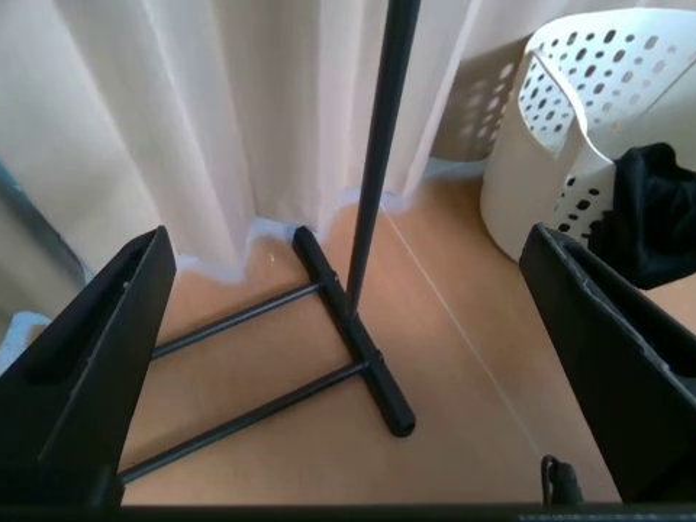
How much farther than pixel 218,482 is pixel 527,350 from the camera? About 5.9 in.
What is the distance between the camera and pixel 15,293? It's 26.3 in away.
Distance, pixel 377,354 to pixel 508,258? I get 13.5 in.
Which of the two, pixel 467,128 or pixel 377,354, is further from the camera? That's pixel 467,128.
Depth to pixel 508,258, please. I'd say 37.1 in.
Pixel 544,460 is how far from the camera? Somewhere near 29.0 in.
